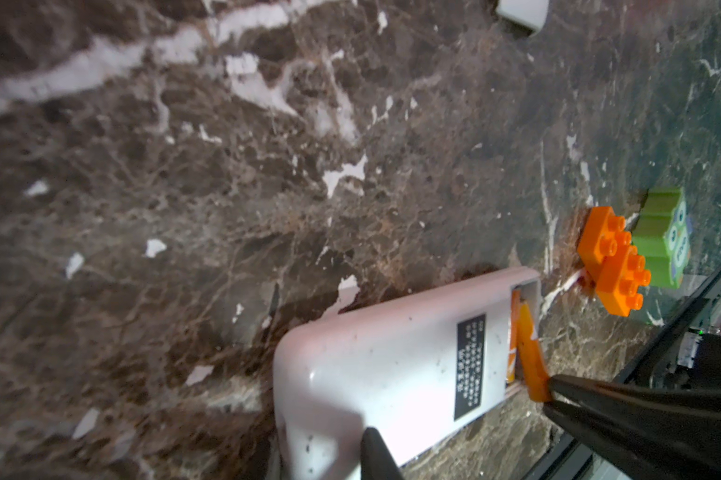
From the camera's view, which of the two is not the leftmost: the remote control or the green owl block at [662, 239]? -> The green owl block
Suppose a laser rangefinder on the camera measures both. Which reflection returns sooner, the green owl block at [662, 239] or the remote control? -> The remote control
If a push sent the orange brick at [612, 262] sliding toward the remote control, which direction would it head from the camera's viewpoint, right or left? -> Left
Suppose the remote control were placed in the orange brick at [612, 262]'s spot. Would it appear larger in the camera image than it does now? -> No
